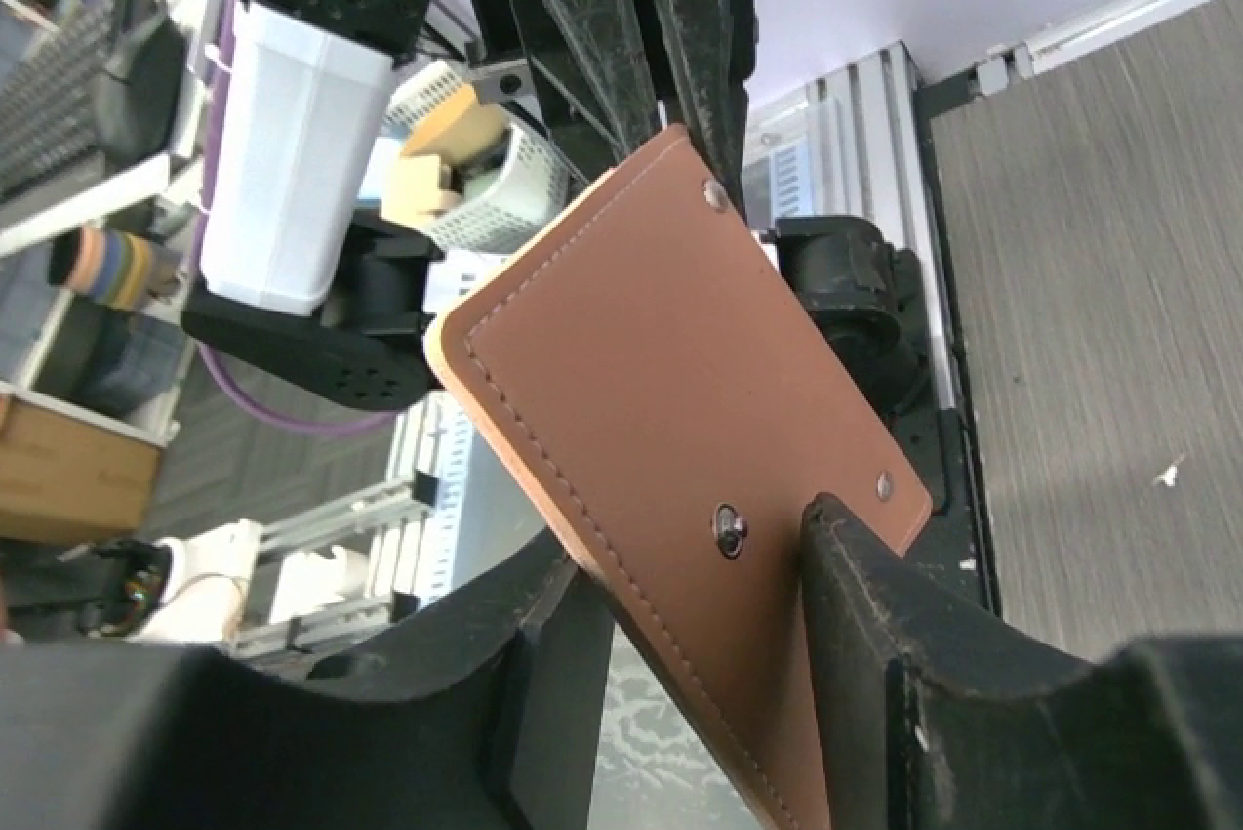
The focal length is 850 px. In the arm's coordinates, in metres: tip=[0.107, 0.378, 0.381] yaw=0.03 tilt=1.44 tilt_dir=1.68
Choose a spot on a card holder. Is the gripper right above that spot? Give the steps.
Card holder: at (668, 372)
Where the gripper would land: (1102, 760)
Error right in the image ≈ 0.011 m, after correcting for the viewing angle (in raw pixels, the point is left of the landing spot)
Error up in the image ≈ 0.008 m
Image right, in the arm's axes = (cos(yaw), sin(yaw)) = (cos(0.03), sin(0.03)) = (1.000, 0.030)
Image up, in the arm's axes = (-sin(yaw), cos(yaw)) = (-0.030, 1.000)
Move = error right · image right + error up · image up = 0.011 · (1.000, 0.030) + 0.008 · (-0.030, 1.000) = (0.011, 0.008) m
Target = tip + move = (0.107, 0.378) + (0.011, 0.008) = (0.118, 0.386) m
Distance to move = √(0.011² + 0.008²) = 0.014 m
Lined up (within 0.02 m)? 0.014 < 0.02, so yes
